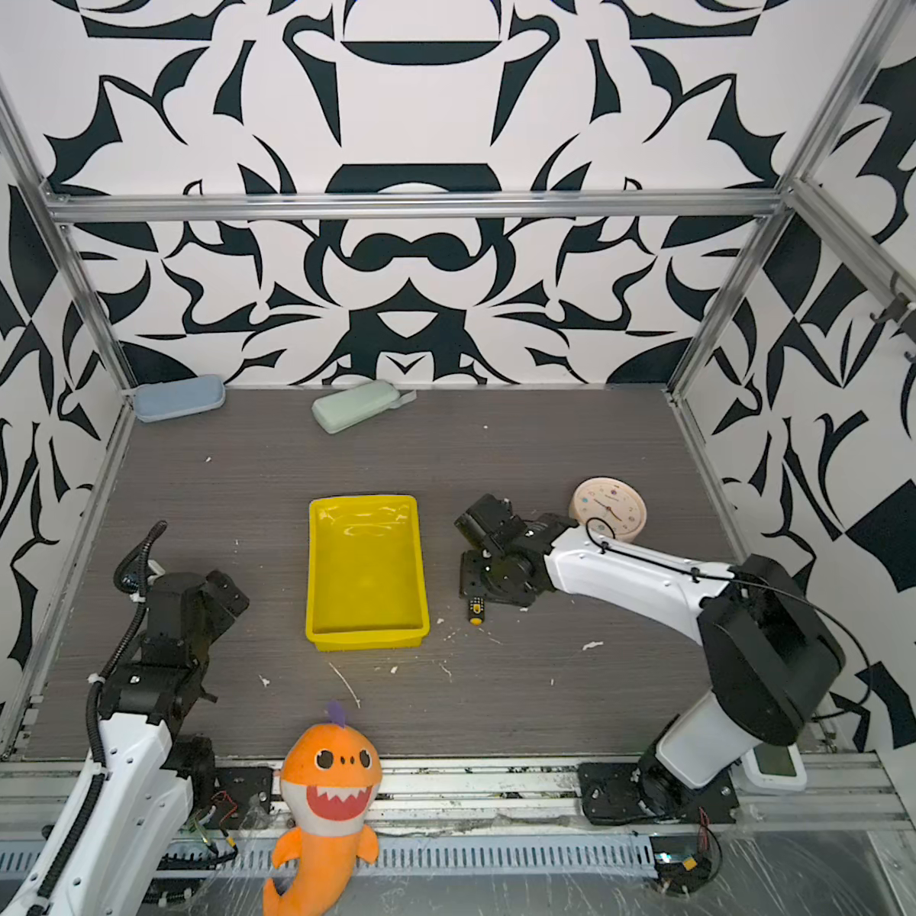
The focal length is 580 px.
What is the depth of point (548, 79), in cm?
82.5
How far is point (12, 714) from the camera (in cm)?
86.6
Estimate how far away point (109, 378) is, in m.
1.21
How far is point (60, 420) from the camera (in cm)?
102.8
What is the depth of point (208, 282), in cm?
108.3
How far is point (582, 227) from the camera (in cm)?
101.7
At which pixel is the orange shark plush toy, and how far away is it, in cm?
(330, 774), 69.6 cm
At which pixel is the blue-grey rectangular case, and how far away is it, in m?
(164, 400), 1.190 m
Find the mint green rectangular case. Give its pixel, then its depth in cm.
(335, 414), 116.4 cm
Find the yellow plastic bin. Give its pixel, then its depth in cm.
(366, 590), 93.8 cm
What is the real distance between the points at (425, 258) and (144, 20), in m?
0.54
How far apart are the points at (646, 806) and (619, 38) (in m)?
1.01
